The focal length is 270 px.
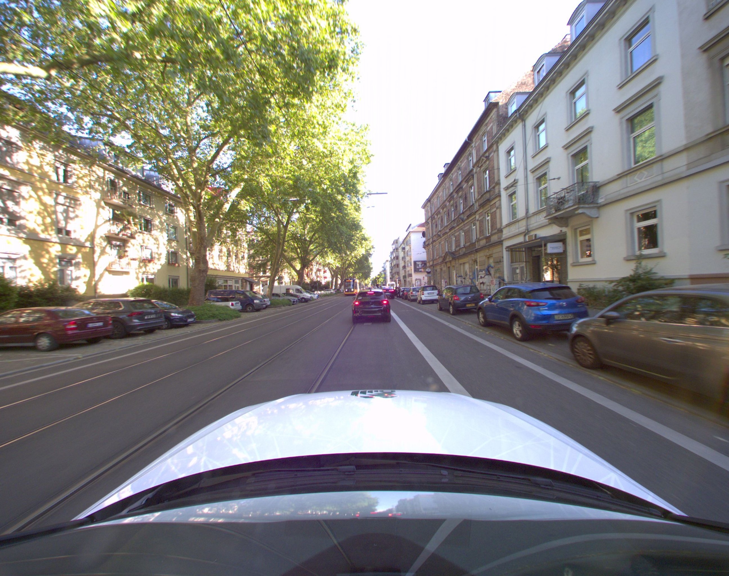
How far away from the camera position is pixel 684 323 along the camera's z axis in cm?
354

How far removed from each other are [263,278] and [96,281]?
40.8 metres

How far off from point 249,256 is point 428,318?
53663 mm

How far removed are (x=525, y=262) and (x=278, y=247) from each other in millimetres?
24030

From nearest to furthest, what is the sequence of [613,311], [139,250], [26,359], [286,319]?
[613,311] < [26,359] < [286,319] < [139,250]

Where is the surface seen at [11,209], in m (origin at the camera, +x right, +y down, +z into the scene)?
(-22.07, -4.65, 16.80)

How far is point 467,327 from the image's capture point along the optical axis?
1022 cm

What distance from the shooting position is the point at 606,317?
15.0 ft

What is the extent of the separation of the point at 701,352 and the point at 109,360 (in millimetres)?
11382

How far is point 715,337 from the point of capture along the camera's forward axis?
320 centimetres

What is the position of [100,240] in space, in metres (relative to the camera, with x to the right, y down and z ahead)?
(-21.81, -3.65, 22.13)

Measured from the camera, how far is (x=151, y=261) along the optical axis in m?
27.1

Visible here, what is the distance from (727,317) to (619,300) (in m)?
1.30

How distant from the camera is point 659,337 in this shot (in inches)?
147

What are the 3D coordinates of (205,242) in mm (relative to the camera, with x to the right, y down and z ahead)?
(-10543, -2762, 17478)

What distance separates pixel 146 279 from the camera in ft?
91.2

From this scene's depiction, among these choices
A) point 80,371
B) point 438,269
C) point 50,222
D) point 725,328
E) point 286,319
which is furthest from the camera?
point 438,269

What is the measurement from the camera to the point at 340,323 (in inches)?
460

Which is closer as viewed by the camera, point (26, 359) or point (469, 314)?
point (26, 359)

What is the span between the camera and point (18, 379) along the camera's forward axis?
5809mm

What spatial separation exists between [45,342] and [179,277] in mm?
24955

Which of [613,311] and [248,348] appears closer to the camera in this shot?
[613,311]

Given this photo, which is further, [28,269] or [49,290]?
[28,269]
